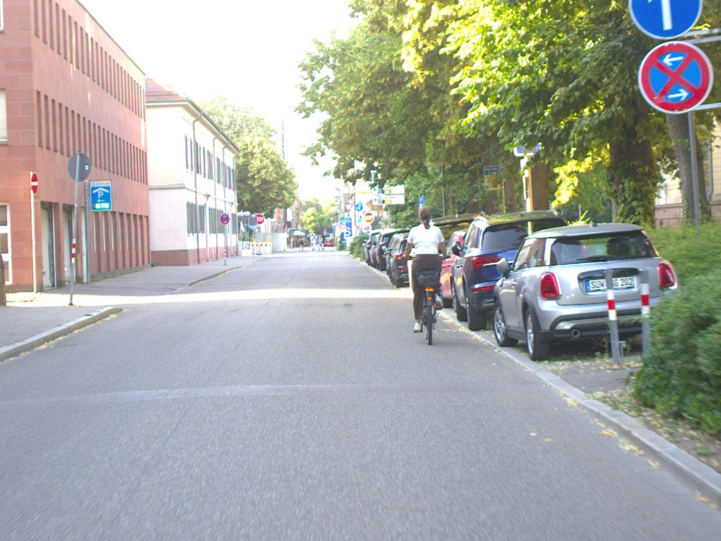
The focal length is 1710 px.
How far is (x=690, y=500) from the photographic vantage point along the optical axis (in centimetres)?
976

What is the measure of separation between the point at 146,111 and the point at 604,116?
43454 millimetres

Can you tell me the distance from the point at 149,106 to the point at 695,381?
2561 inches

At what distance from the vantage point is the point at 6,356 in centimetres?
2233

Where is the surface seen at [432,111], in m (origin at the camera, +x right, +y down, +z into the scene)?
(2.13, -4.70, 50.89)

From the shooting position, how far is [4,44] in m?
46.0

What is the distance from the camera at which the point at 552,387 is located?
53.6 feet

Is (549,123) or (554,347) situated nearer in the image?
(554,347)

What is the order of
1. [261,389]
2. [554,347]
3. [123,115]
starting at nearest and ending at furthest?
[261,389] < [554,347] < [123,115]

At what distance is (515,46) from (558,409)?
23.0 metres

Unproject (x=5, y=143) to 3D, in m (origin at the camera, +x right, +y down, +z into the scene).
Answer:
(-9.57, -3.39, 46.12)

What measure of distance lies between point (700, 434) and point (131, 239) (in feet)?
185

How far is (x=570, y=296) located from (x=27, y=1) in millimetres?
30808

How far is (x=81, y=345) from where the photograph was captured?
2601 cm

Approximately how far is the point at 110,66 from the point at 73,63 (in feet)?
33.4

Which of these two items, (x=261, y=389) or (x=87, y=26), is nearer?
(x=261, y=389)

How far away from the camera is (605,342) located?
18382 millimetres

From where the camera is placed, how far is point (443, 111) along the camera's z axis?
5145 centimetres

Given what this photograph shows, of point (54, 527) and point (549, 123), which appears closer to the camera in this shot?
point (54, 527)

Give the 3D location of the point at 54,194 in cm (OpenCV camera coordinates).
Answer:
(-817, -202, 4570)

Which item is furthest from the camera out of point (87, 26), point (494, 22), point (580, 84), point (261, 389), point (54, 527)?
point (87, 26)

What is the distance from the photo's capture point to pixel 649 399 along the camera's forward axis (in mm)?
13260

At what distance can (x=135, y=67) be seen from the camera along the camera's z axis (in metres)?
70.2
